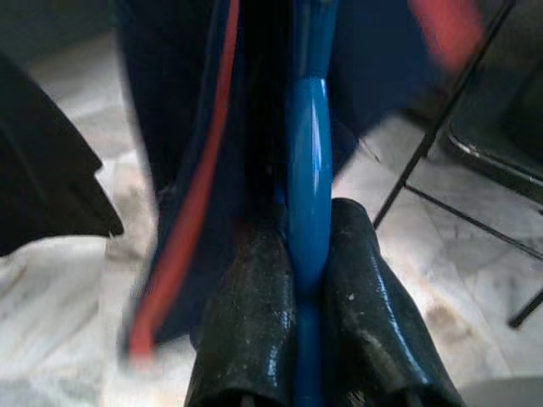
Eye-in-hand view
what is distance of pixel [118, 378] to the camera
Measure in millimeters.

717 millimeters

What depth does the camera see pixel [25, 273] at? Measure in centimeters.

83.1 centimeters

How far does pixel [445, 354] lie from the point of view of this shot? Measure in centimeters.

79.1 centimeters

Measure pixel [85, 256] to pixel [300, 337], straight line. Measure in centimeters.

94.2 centimeters

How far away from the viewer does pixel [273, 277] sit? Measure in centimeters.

6.3 centimeters

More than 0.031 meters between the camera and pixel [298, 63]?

yep

